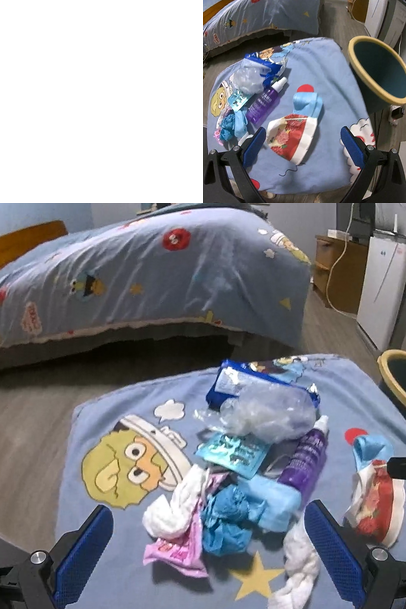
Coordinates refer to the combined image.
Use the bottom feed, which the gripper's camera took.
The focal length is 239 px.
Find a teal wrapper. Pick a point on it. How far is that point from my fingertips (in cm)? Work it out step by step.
Where the fingertips would meet: at (209, 501), depth: about 13.1 cm
Teal wrapper: at (233, 452), depth: about 26.3 cm
Forward = object depth - fingertip depth = 26.3 - 13.1 = 13.2 cm
Right of the fingertips: about 2.6 cm
Down from the fingertips: about -2.0 cm
Total distance = sqrt(forward^2 + right^2 + down^2) = sqrt(13.2^2 + 2.6^2 + (-2.0)^2) = 13.6 cm
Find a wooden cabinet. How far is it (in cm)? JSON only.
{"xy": [341, 273], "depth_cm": 102.4}
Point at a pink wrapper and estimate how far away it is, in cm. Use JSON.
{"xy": [176, 550], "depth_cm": 19.9}
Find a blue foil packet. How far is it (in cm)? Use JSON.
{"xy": [233, 377], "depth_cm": 30.8}
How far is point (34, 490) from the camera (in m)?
0.52
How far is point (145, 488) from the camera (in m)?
0.26
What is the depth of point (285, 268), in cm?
45.4
